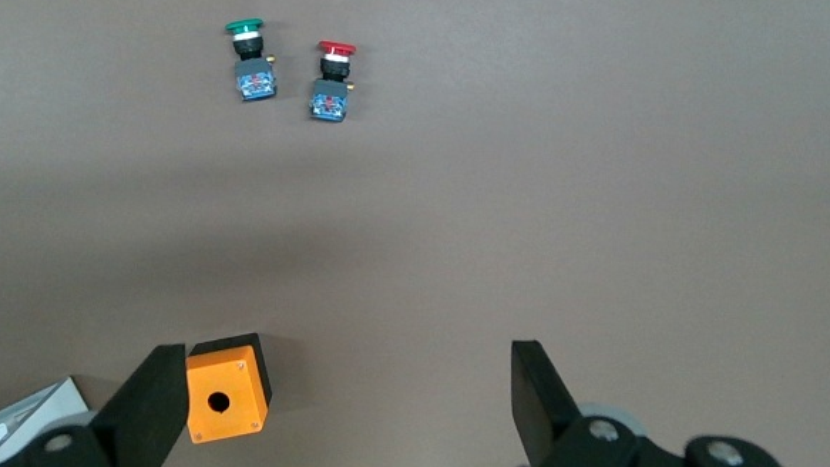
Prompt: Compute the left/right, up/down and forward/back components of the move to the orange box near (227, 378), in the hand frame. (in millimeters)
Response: 144 mm left / 207 mm down / 359 mm forward

